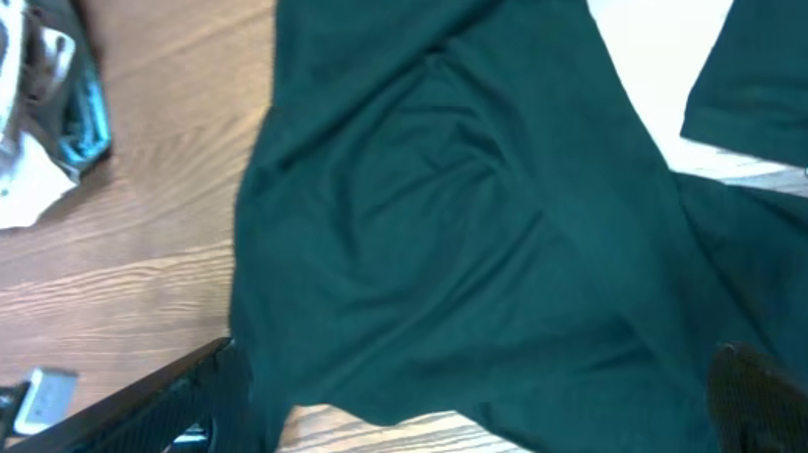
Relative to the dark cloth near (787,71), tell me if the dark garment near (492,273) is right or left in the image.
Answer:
left
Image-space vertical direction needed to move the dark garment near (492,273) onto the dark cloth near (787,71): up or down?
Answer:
up
